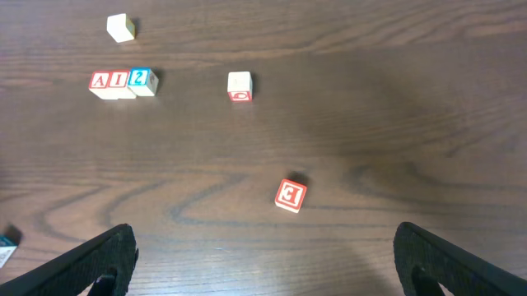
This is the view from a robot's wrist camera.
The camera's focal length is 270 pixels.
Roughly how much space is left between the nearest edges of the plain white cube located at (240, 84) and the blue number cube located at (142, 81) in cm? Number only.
11.5
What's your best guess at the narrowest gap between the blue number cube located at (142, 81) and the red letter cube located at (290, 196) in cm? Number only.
23.6
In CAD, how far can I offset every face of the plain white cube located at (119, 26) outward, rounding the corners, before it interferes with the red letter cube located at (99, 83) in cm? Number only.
7.9
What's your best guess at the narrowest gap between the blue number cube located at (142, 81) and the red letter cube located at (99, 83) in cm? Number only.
3.2
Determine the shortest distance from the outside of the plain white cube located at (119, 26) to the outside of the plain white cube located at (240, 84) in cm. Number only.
19.9
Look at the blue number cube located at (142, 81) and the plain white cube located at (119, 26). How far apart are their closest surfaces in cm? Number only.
9.0
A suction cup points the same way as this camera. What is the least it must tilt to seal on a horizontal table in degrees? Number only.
19
